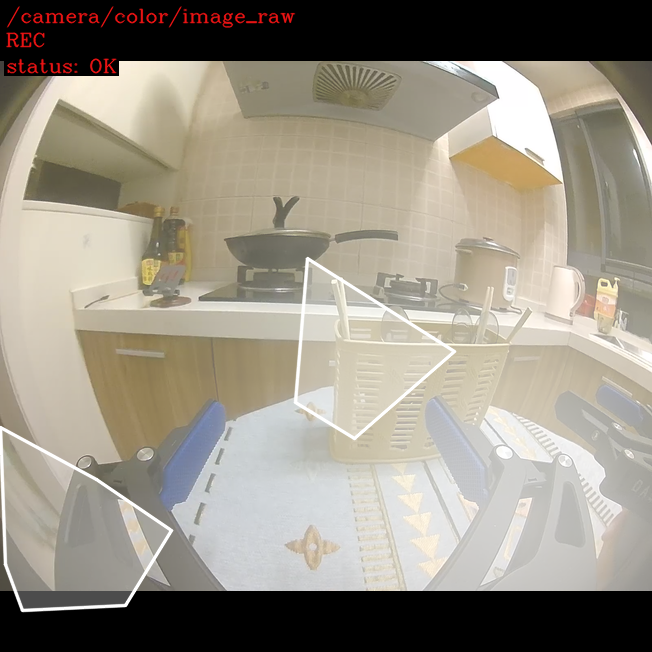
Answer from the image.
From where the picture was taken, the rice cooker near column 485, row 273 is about 72.5 centimeters away.
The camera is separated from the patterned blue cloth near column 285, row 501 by 19.3 centimeters.
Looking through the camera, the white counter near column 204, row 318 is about 41.2 centimeters away.
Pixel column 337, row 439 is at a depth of 24.3 centimeters.
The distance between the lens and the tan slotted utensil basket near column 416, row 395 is 21.9 centimeters.
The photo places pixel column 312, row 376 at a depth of 47.8 centimeters.
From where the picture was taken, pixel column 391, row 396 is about 22.0 centimeters away.
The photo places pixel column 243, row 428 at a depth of 29.2 centimeters.
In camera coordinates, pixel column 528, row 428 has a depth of 26.6 centimeters.
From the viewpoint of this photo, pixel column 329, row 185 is 89.2 centimeters away.
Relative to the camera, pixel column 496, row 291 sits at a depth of 71.7 centimeters.
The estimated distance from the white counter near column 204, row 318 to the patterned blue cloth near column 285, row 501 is 33.7 centimeters.
